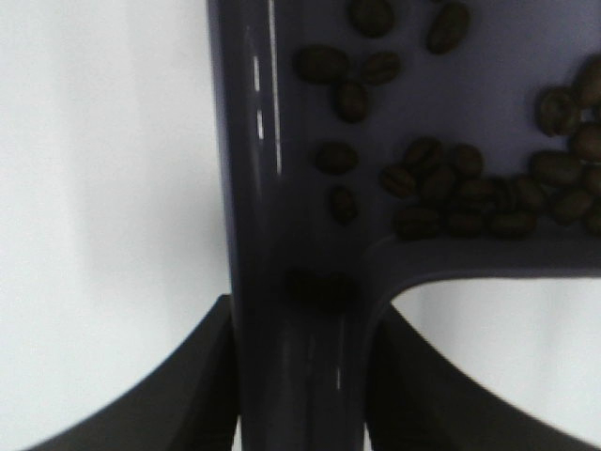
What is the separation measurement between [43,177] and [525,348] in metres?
0.176

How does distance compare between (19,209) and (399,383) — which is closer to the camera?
(399,383)

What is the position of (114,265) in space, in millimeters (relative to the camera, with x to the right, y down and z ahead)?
(-64, 21, 162)

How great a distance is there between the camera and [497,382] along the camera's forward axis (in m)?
0.171

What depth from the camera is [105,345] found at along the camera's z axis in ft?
0.559

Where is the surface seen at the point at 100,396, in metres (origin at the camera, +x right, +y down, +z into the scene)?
(-0.074, 0.071, 0.175)

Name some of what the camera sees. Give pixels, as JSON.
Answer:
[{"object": "coffee beans", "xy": [451, 183]}]

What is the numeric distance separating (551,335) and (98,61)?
0.178 metres

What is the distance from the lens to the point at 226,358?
0.306ft

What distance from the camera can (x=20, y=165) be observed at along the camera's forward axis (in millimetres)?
152

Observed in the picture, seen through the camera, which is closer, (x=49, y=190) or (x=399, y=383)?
(x=399, y=383)

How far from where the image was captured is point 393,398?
8.6cm

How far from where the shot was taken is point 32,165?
0.500 ft

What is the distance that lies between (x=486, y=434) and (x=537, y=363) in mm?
126

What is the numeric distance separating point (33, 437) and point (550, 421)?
0.197m

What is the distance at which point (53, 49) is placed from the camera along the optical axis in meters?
0.143

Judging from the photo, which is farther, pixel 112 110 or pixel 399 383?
pixel 112 110

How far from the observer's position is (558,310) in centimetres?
16.4
